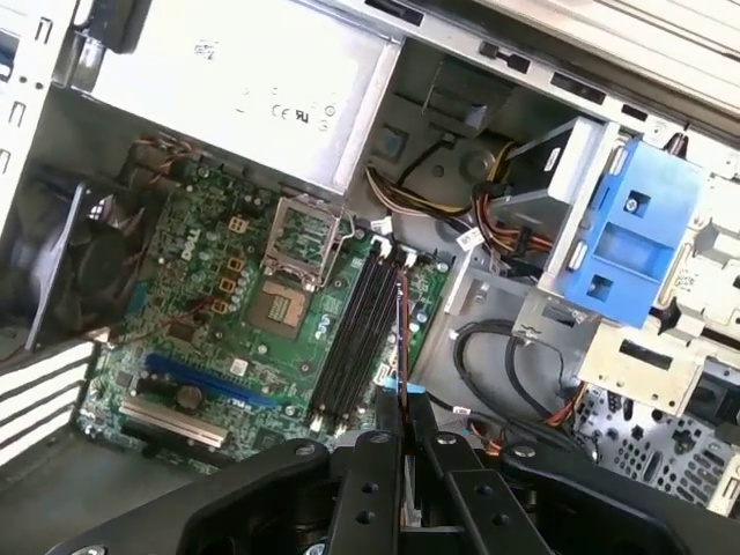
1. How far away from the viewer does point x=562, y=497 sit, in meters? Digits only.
0.096
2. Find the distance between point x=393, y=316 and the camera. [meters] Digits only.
0.369
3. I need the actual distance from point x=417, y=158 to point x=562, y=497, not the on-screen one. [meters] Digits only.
0.308
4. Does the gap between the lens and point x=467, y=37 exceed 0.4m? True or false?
False
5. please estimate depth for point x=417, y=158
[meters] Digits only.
0.368
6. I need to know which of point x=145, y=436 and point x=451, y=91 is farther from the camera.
point x=145, y=436
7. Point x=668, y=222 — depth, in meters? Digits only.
0.216
